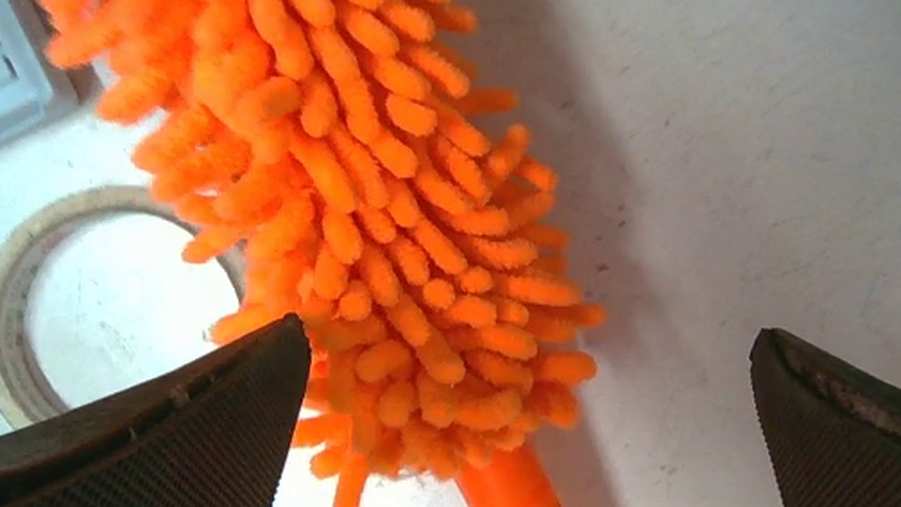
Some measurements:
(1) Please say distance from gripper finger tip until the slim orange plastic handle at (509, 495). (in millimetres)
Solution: roughly 73 mm
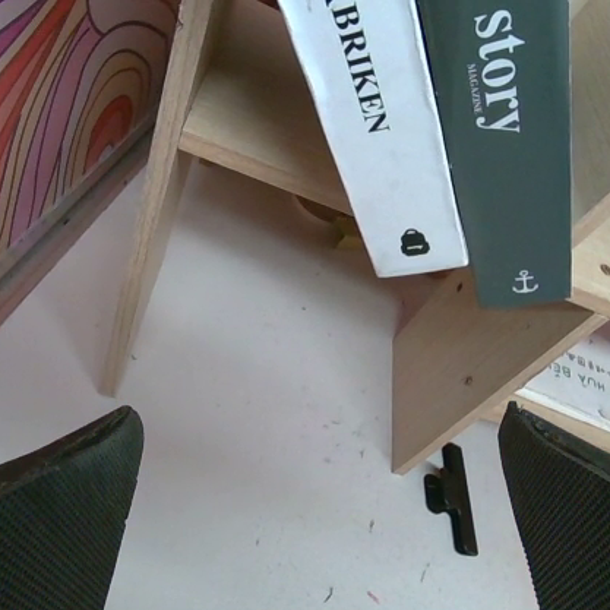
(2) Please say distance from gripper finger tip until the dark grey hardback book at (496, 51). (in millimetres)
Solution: roughly 118 mm
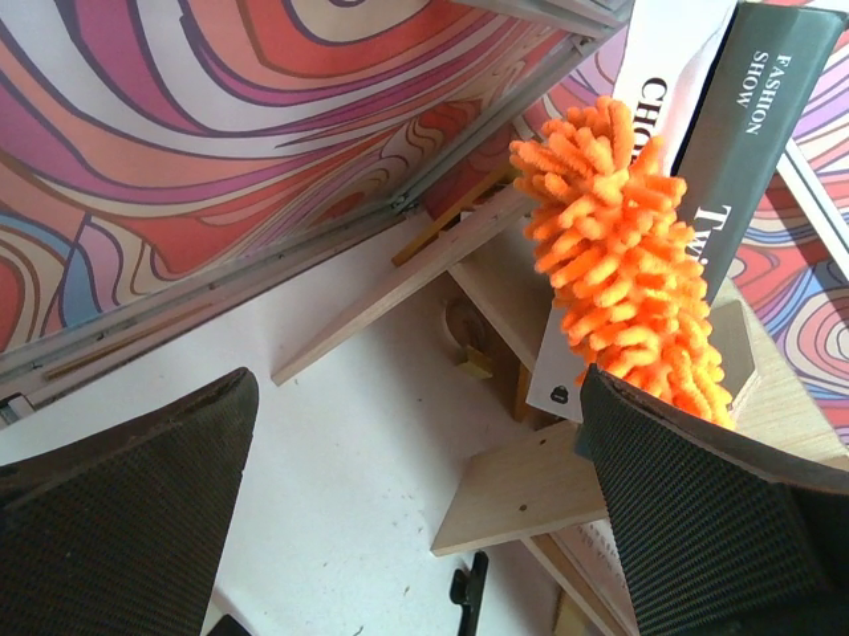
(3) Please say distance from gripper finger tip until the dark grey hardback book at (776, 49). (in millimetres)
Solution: roughly 190 mm
